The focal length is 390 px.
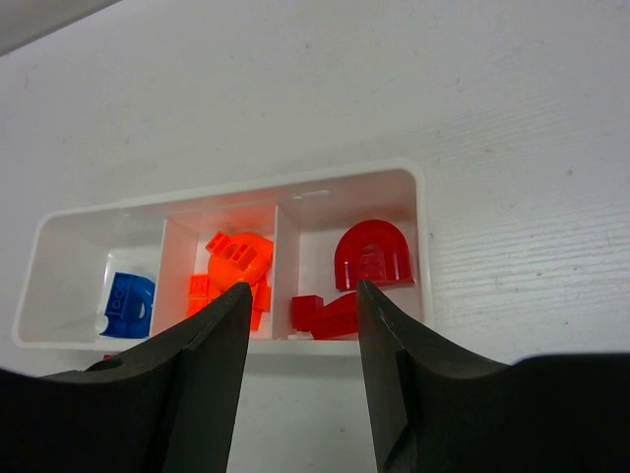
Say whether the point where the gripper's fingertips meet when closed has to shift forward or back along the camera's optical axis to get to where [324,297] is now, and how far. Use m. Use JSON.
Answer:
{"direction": "forward", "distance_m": 0.105}

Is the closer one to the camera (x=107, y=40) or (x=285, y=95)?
(x=285, y=95)

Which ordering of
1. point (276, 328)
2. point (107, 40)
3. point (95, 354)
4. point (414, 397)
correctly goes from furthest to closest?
point (107, 40)
point (95, 354)
point (276, 328)
point (414, 397)

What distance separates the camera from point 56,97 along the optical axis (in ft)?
1.432

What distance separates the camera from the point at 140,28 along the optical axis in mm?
418

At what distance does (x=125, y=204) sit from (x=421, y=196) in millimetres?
193

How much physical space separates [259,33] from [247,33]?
13 millimetres

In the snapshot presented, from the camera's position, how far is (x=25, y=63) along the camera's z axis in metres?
0.484

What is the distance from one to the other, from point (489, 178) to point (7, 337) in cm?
42.7

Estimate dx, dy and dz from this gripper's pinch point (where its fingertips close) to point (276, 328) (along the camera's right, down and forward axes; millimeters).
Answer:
(-18, 32, 74)

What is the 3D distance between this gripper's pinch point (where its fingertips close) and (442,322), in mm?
116

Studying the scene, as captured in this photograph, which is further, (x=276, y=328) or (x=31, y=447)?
(x=276, y=328)

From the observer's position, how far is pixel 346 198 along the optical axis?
0.230 metres

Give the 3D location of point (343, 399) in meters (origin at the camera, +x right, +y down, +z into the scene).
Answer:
(0.016, 0.097, 0.236)

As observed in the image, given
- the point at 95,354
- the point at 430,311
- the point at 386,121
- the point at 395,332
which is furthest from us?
the point at 95,354

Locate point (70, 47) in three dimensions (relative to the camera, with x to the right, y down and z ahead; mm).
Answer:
(-293, -227, 457)

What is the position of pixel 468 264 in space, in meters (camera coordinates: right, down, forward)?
(0.091, 0.015, 0.233)

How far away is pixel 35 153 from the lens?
1.376 feet

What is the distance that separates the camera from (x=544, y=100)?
9.63 inches

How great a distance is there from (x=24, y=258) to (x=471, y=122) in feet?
1.371

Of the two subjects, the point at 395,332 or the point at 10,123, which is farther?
the point at 10,123

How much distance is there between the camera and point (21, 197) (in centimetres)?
40.5

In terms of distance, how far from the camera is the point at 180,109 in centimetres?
35.7

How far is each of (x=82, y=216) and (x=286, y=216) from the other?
0.155 meters

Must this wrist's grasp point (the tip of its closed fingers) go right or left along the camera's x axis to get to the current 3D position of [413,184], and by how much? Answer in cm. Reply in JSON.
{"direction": "right", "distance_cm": 5.4}

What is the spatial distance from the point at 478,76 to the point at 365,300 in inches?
8.52

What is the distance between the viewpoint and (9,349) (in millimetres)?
347
